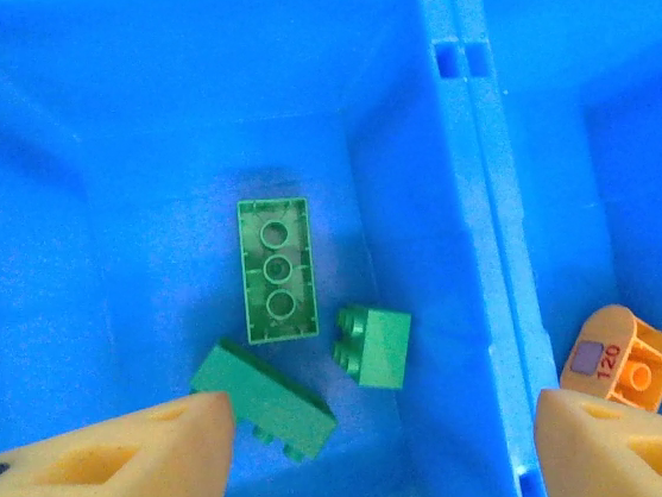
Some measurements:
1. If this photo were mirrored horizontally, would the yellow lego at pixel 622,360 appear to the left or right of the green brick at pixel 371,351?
left
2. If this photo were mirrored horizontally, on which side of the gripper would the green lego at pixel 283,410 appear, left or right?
right
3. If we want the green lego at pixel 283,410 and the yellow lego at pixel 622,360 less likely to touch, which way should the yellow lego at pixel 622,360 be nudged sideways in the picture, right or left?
right
